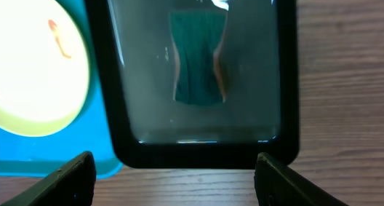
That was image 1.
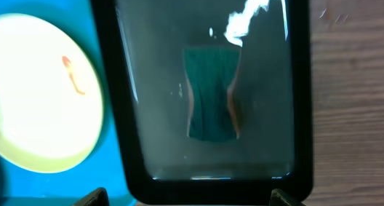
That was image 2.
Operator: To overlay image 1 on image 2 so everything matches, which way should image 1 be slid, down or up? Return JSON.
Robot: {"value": "down"}
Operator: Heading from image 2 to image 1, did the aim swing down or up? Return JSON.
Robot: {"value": "down"}
